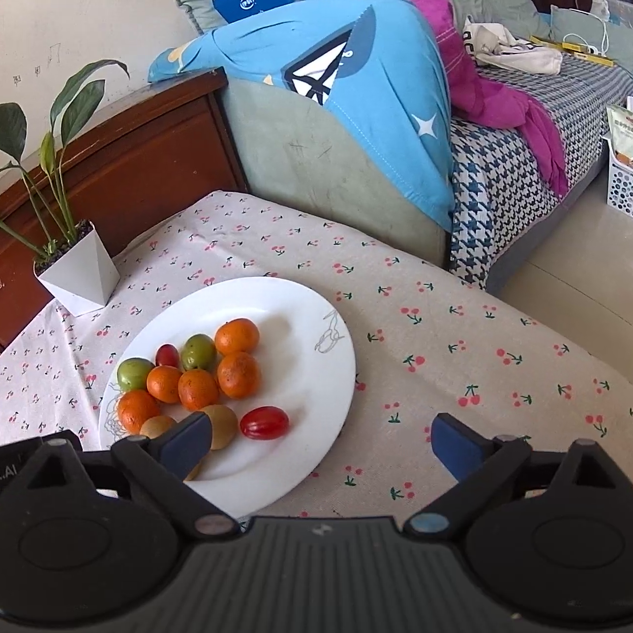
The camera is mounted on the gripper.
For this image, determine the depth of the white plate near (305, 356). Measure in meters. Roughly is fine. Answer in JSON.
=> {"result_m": 0.25}
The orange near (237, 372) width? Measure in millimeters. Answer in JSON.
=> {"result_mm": 29}
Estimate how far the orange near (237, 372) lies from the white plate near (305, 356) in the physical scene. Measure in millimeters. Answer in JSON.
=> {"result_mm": 50}
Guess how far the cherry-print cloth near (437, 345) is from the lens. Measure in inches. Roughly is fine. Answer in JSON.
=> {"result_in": 10}
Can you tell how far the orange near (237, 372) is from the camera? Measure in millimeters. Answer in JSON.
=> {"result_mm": 229}
